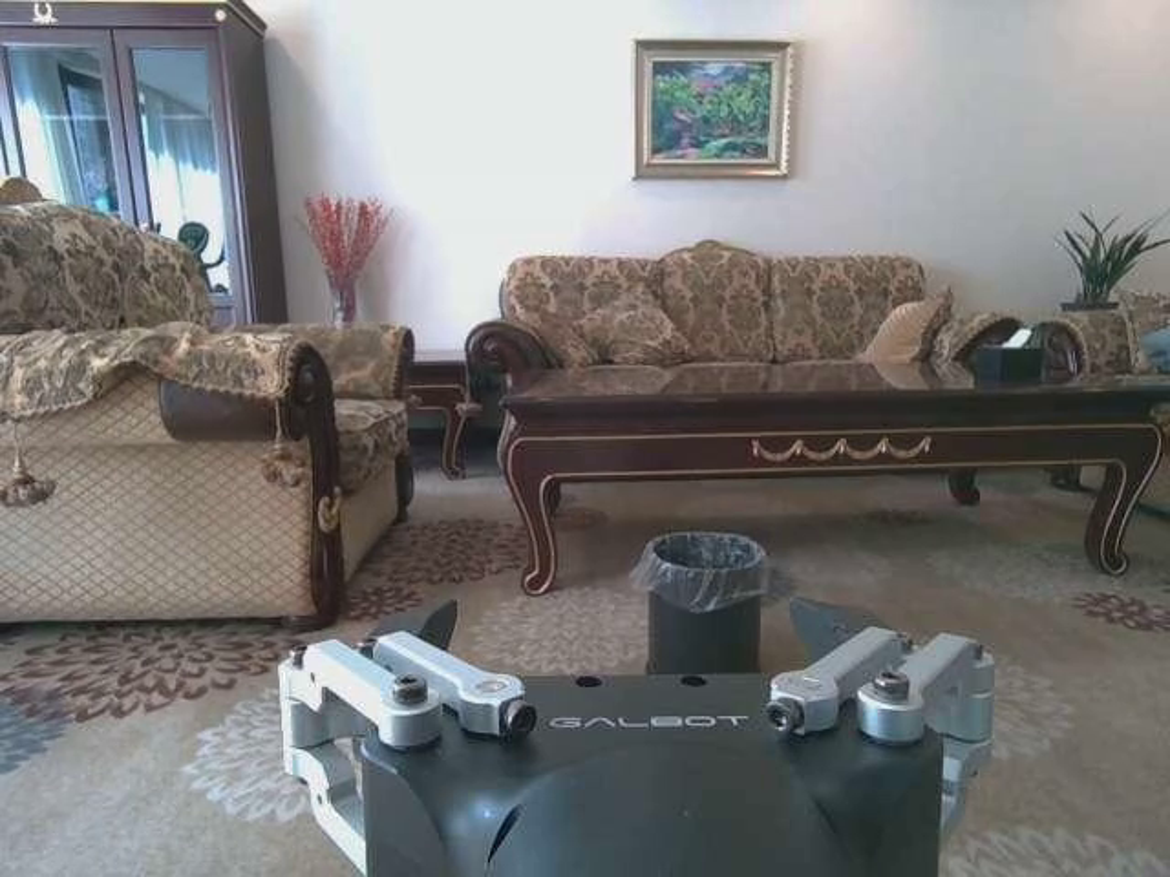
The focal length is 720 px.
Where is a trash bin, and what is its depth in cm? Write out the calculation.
Position in the image: (704, 580)
Edges: (649, 602), (759, 602)
Apparent size = 759 - 649 = 110 px
Actual size ≈ 19.8 cm
Distance from the camera = focal length · actual size / apparent size = 720 · 19.8 / 110 = 129.6 cm
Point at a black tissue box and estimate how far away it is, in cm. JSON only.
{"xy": [997, 364], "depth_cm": 195.8}
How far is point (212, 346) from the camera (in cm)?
137.9
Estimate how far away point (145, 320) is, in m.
1.868
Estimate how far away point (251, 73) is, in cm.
327.7
